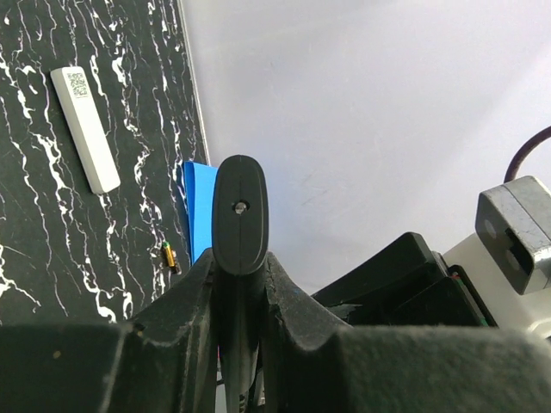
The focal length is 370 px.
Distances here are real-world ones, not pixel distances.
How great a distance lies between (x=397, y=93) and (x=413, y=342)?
0.752m

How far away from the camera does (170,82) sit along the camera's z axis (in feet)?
2.185

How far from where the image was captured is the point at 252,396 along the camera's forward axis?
0.117 m

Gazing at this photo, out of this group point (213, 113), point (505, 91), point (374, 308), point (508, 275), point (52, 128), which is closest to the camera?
point (508, 275)

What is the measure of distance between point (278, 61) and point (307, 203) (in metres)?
0.302

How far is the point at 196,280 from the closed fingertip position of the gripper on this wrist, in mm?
43

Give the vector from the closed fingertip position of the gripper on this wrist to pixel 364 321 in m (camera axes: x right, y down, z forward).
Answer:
(0.070, 0.052, 0.087)

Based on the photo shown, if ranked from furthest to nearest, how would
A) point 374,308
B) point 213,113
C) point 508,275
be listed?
point 213,113, point 374,308, point 508,275

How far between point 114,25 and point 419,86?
1.744 feet

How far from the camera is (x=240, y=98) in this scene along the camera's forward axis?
2.640 feet

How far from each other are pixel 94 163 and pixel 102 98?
0.108 metres

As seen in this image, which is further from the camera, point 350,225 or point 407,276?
point 350,225

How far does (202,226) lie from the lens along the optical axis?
71.0cm

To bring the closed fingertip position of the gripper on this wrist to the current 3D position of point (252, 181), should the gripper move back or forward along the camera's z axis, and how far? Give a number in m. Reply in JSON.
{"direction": "back", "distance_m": 0.051}

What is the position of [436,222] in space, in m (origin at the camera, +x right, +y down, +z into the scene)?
(0.314, 0.031, 0.757)

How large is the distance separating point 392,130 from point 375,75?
109mm

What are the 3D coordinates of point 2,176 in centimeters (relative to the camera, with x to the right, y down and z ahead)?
(-26.1, -2.9, 33.3)

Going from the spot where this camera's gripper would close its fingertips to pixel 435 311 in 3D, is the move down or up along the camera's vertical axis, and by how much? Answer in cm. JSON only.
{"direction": "down", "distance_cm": 3.7}

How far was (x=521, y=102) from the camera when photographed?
669mm

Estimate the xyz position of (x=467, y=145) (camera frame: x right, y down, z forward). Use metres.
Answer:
(0.350, -0.111, 0.708)

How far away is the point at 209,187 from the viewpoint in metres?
0.737

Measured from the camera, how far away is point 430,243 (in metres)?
0.769

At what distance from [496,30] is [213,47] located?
0.525 m

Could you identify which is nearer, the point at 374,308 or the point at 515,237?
the point at 515,237

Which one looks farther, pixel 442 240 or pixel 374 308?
pixel 442 240

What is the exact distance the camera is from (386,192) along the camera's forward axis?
30.26 inches

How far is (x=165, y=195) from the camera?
61.2cm
